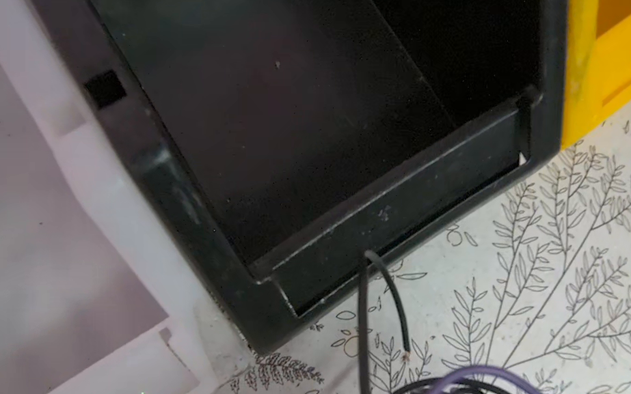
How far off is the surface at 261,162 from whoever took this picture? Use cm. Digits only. 17.8
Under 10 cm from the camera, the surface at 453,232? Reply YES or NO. NO.
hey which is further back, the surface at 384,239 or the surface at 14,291 surface at 14,291
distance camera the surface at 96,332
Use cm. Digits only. 16.1
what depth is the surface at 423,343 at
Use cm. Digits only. 15.9
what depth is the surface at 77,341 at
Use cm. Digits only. 16.0
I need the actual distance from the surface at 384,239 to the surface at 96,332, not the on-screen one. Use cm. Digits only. 10.4
